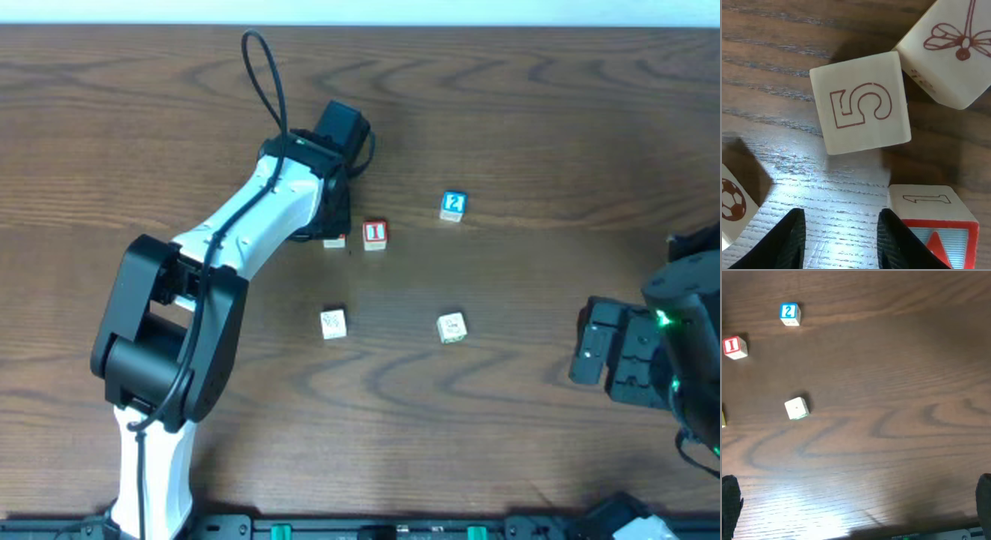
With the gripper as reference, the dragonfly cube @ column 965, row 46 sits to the right.
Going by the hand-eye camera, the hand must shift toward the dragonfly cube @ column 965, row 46 up.
